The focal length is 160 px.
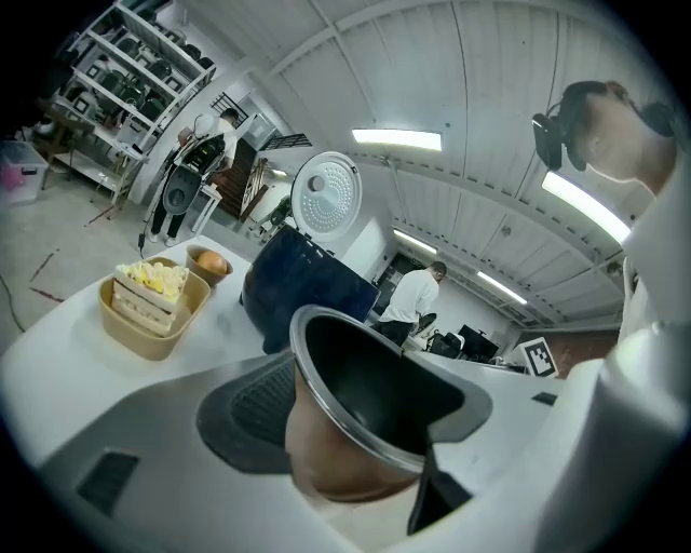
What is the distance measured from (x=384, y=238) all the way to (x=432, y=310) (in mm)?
2565

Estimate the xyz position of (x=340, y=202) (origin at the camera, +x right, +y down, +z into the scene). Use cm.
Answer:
(-2.8, -23.2, 49.5)

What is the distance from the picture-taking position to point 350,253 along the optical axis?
3752 millimetres

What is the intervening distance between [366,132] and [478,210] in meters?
1.954

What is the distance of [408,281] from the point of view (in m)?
1.451

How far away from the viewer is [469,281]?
4.066 m

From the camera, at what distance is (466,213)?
2.254m

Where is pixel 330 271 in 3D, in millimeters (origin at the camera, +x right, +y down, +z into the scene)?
(-31, -6, 274)

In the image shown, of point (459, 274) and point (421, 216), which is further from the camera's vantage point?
point (459, 274)

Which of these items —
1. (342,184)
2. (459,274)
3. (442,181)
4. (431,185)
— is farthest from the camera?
(459,274)

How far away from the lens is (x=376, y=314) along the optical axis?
17.137 ft

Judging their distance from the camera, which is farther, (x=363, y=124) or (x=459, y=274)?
(x=459, y=274)

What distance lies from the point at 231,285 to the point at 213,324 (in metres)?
0.178

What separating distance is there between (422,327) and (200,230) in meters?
3.123

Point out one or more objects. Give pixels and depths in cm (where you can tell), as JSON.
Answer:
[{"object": "white shirt", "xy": [416, 301], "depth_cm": 133.9}, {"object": "ceiling", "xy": [486, 109]}]

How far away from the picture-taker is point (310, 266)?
0.262 meters

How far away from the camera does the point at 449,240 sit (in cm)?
329.4

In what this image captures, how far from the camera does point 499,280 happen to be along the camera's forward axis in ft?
9.030
